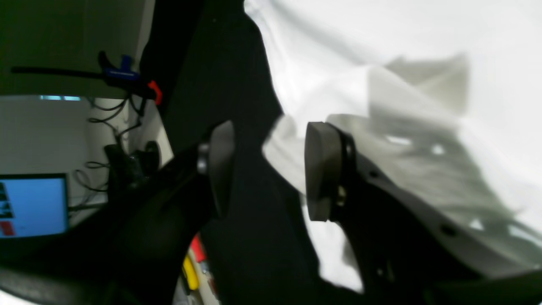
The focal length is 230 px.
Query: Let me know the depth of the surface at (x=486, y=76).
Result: In this image, the depth of the surface at (x=486, y=76) is roughly 11.2 centimetres.
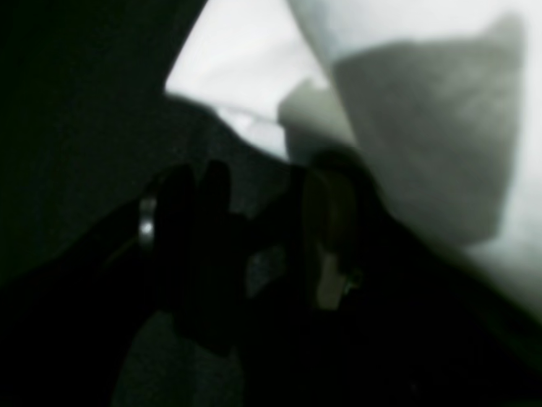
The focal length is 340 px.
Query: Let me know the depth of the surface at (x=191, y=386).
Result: In this image, the depth of the surface at (x=191, y=386) is roughly 13.8 centimetres.
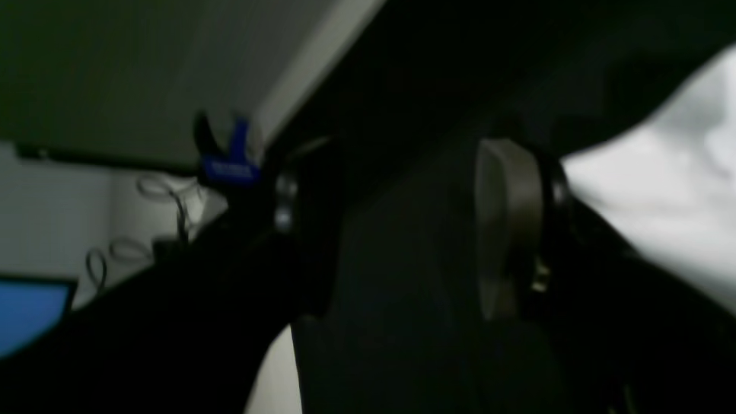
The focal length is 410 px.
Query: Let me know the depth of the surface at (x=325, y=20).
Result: In this image, the depth of the surface at (x=325, y=20) is roughly 42.3 centimetres.
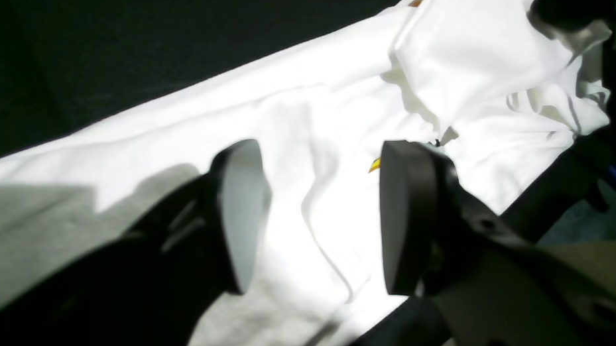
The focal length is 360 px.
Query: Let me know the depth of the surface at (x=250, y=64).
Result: In this image, the depth of the surface at (x=250, y=64) is roughly 22.1 centimetres.
